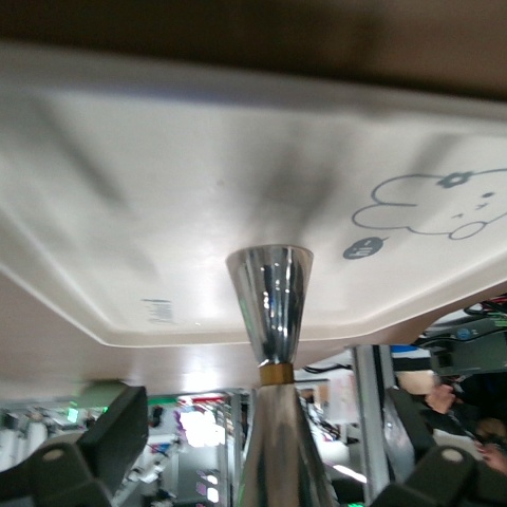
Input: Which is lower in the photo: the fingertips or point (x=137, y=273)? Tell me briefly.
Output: In the photo, the fingertips appear lower than point (x=137, y=273).
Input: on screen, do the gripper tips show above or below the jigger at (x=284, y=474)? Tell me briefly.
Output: The gripper tips appear above the jigger at (x=284, y=474) in the picture.
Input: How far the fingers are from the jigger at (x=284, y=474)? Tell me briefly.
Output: The jigger at (x=284, y=474) is located 25 millimetres from the end effector's fingertips.
